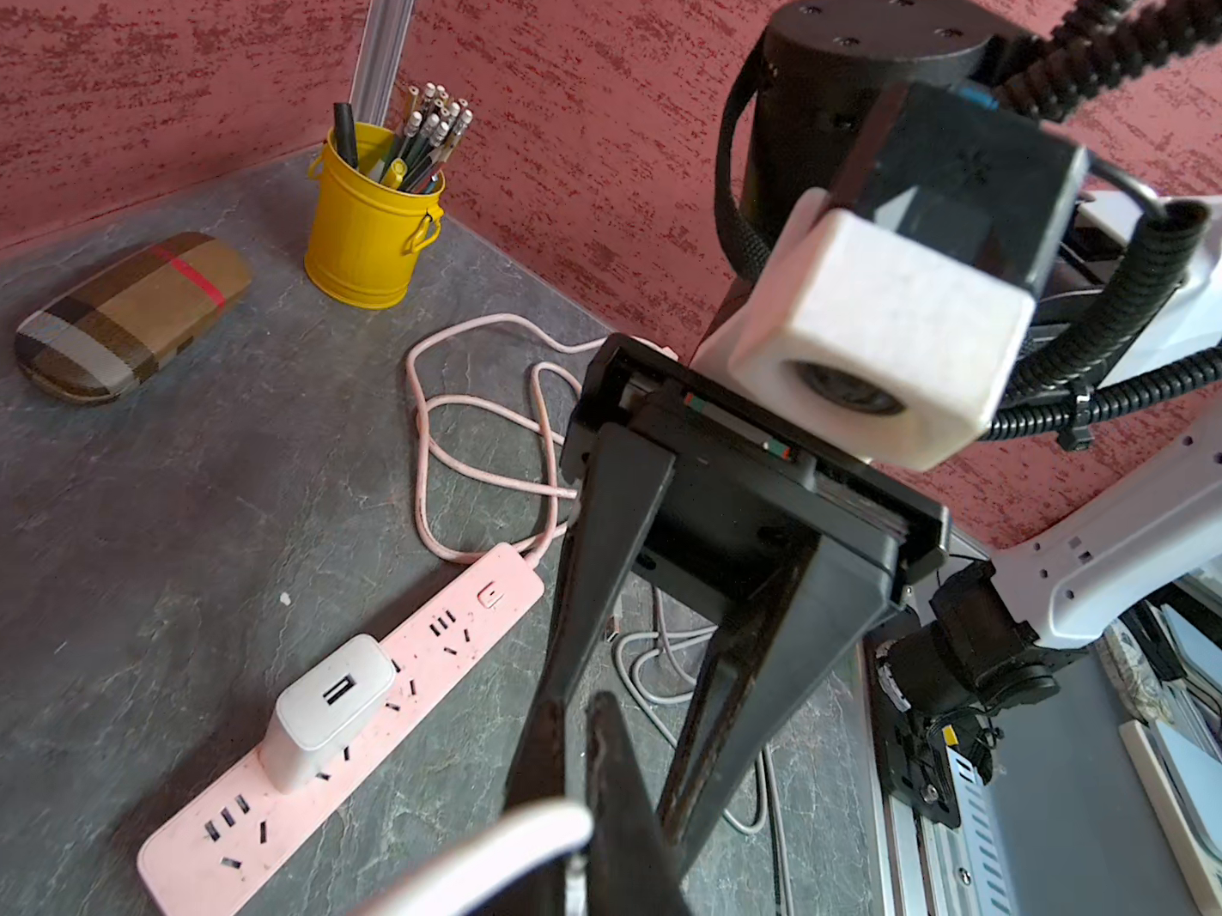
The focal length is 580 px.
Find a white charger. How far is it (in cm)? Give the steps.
Location: (332, 707)
Edge pixels: (294, 682), (351, 739)
Span in the image = √((351 − 294)² + (739 − 682)²) = 81 px
Actual span ≈ 3.2 cm
Depth = focal length × actual span / span in the image = 580 × 3.2 / 81 = 22.9 cm
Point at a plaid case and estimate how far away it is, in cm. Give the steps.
Location: (130, 312)
Edge pixels: (32, 381), (240, 255)
Span in the image = √((240 − 32)² + (381 − 255)²) = 243 px
Actual span ≈ 15.4 cm
Depth = focal length × actual span / span in the image = 580 × 15.4 / 243 = 36.8 cm
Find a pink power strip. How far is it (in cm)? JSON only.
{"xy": [289, 807], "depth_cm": 25.6}
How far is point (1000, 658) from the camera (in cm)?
43.1
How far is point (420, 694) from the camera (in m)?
0.31
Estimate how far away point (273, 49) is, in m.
0.54
